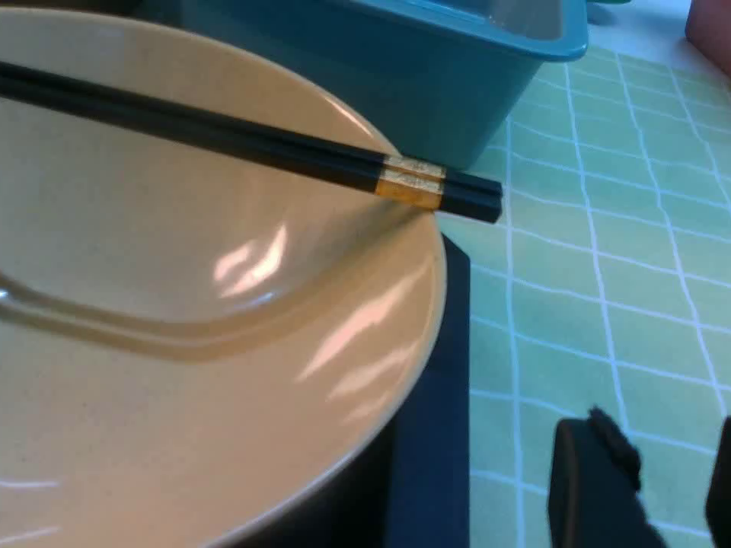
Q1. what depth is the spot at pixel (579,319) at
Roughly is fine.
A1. It's about 31 cm away.

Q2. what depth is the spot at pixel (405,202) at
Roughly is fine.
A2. It's about 20 cm away.

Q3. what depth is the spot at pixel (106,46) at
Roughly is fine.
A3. It's about 26 cm away.

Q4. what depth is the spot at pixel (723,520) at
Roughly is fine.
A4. It's about 12 cm away.

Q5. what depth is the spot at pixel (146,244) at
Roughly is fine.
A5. It's about 27 cm away.

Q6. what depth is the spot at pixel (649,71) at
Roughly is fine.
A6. It's about 54 cm away.

